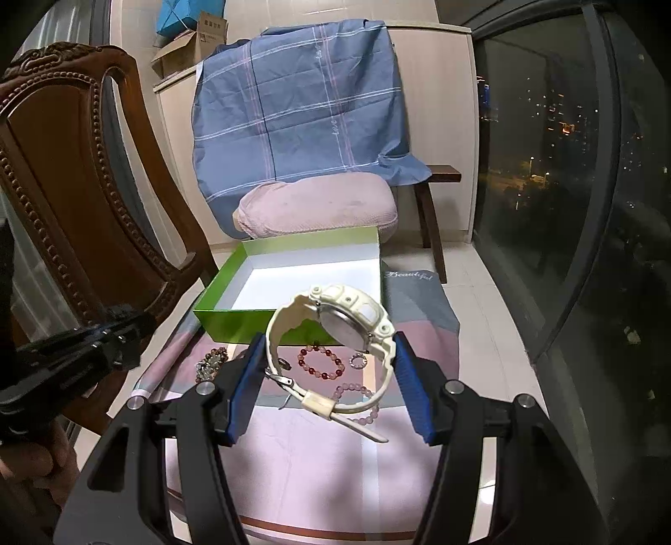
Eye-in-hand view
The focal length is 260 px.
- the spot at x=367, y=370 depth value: 12.0 in
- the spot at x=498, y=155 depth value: 33.4 in
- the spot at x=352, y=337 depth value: 5.0 in
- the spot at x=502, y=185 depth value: 34.6 in
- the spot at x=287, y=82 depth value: 33.9 in
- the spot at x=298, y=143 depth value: 39.4 in
